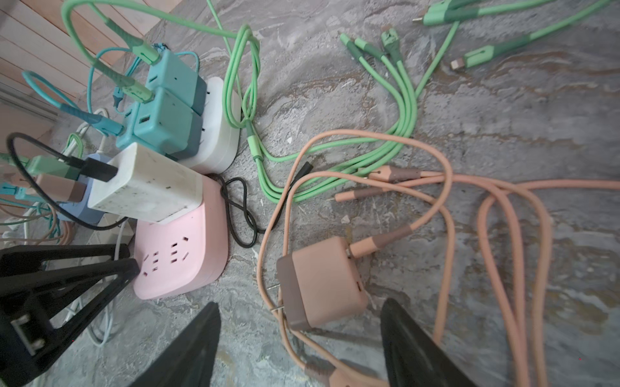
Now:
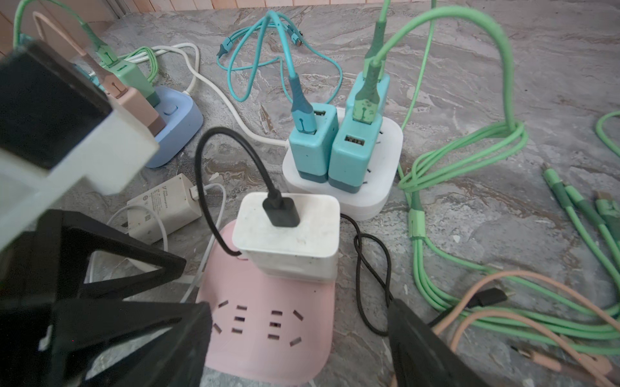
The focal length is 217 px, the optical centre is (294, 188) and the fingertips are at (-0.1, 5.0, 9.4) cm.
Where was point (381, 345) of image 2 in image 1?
[252, 252]
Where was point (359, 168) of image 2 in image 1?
[161, 135]
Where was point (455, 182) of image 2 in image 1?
[284, 94]
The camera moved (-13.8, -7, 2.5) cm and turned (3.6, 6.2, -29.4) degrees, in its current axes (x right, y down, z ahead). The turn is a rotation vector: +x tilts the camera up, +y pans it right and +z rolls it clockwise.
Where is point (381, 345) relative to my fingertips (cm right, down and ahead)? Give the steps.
In image 1: (252, 252)
Lens distortion: small
Without the rotation = (252, 252) rotated by (-3.6, -6.2, 29.4) degrees = (196, 232)
Parallax in x = 196 - 381 = -185 px
Pixels from centre = 196 - 294 = -98 px
Depth = (focal length * move right - pixels from centre * move ahead) / parallax = (217 * (-13.8) - (-98) * 2.5) / (-185) = (-2994.6 - (-245)) / (-185) = -2749.6 / (-185) = 14.9 cm
Right of the camera: about 6.0 cm
Down from the camera: about 10.1 cm
From the fingertips = (right, down, depth) - fingertips = (6.0, 10.1, 14.9) - (-0.1, 5.0, 9.4) = (6.1, 5.1, 5.5) cm
Would closing now pinch that exact spot? no
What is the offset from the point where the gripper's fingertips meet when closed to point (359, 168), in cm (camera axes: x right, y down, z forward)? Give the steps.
In image 1: (161, 135)
Lens distortion: small
Without the rotation = (161, 135) rotated by (-3.6, -6.2, 29.4) degrees = (174, 79)
Parallax in x = 174 - 359 = -185 px
Pixels from centre = 174 - 294 = -120 px
Depth = (focal length * move right - pixels from centre * move ahead) / parallax = (217 * (-13.8) - (-120) * 2.5) / (-185) = (-2994.6 - (-300)) / (-185) = -2694.6 / (-185) = 14.6 cm
Right of the camera = (x - centre x) * depth / focal length = (359 - 294) * 14.6 / 217 = 4.4 cm
Down from the camera = (y - centre y) * depth / focal length = (168 - 188) * 14.6 / 217 = -1.3 cm
From the fingertips = (right, down, depth) - fingertips = (4.4, -1.3, 14.6) - (-0.1, 5.0, 9.4) = (4.5, -6.3, 5.2) cm
Would closing now pinch that exact spot? no
